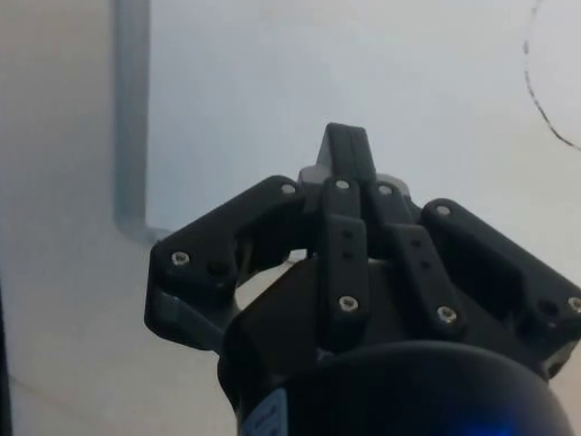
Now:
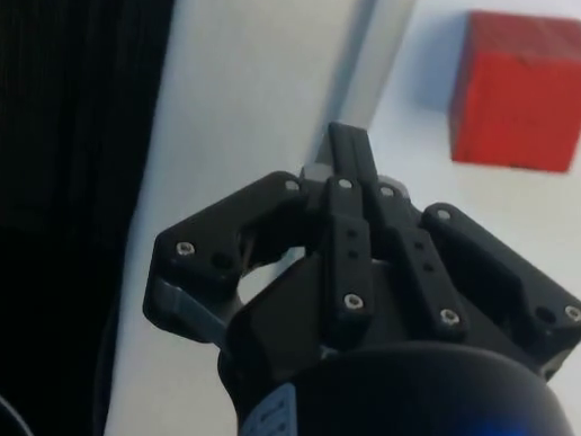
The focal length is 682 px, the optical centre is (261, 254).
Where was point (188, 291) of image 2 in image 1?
moved
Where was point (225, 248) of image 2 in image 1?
moved
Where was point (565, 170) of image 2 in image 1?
out of view
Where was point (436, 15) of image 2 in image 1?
out of view
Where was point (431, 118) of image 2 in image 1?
out of view
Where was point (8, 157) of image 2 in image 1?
out of view
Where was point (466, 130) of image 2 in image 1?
out of view
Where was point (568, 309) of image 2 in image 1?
moved
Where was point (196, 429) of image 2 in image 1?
[84, 320]
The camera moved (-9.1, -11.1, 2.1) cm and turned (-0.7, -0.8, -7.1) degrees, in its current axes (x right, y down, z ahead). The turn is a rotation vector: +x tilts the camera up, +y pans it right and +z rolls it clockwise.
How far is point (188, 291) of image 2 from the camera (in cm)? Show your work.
Same point in image 1: it moved, so can't triangulate
Estimated depth ~ 15.6 cm
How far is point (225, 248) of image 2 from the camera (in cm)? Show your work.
Same point in image 1: it moved, so can't triangulate
Estimated depth ~ 16.0 cm
